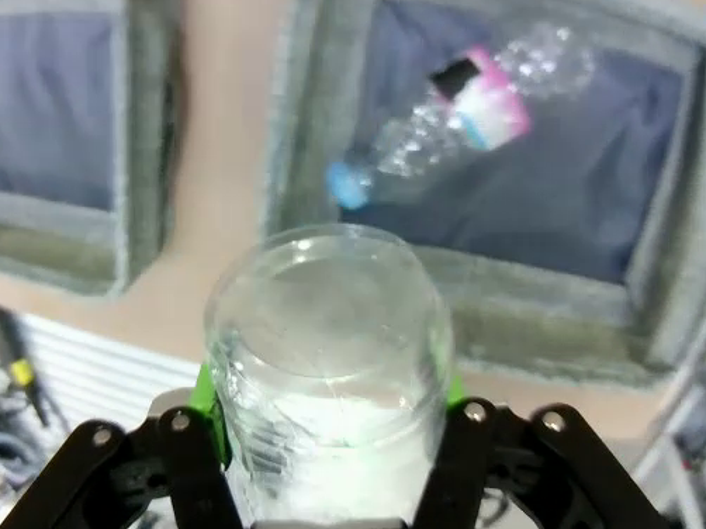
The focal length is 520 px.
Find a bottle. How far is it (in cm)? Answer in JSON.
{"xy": [473, 107], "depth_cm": 25.6}
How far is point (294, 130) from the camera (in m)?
0.281
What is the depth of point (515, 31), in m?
0.276
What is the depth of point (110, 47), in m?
0.341
